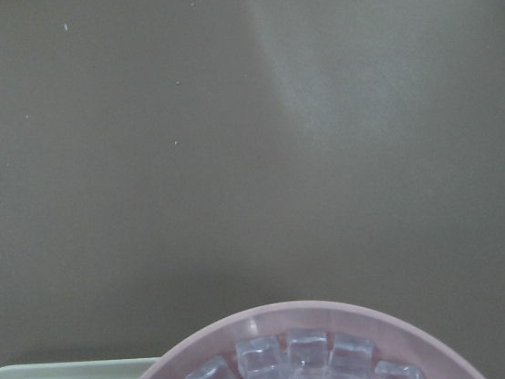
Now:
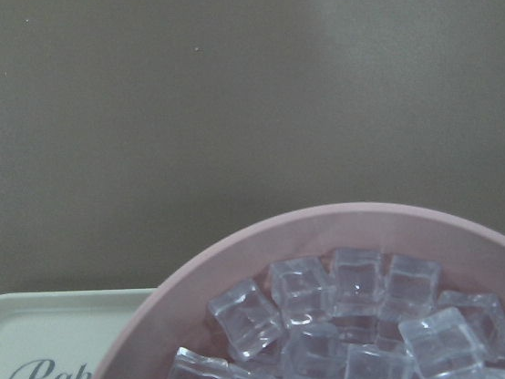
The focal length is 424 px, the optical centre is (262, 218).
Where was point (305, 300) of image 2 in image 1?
[265, 374]
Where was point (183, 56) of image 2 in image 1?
[167, 149]
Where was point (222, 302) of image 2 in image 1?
[197, 377]
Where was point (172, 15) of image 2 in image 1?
[157, 113]
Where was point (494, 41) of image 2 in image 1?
[430, 135]
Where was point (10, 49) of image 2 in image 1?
[14, 142]
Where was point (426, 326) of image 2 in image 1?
out of view
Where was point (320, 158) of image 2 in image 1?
[284, 237]
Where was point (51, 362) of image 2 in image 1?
out of view
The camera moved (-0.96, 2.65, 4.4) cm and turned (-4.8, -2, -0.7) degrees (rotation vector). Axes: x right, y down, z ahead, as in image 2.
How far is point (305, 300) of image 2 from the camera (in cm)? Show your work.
Match in image 1: (265, 374)
Lens distortion: small
Without the rotation = (265, 374) rotated by (4.8, 2, 0.7) degrees = (278, 335)
Shift in y = 335 − 300 = 35 px
Pixels from centre = 335 − 218 = 117 px
Depth = (focal length × move down − pixels from centre × move ahead) / shift = (424 × 2.65 − 117 × 4.4) / 35 = (1123.6 − 514.8) / 35 = 608.8 / 35 = 17.4 cm
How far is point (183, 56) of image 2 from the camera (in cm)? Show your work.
Match in image 1: (167, 149)
Lens distortion: small
Without the rotation = (167, 149) rotated by (4.8, 2, 0.7) degrees = (182, 111)
Shift in y = 111 − 56 = 55 px
Pixels from centre = 111 − 218 = -107 px
Depth = (focal length × move down − pixels from centre × move ahead) / shift = (424 × 2.65 − (-107) × 4.4) / 55 = (1123.6 − (-470.8)) / 55 = 1594.4 / 55 = 29.0 cm
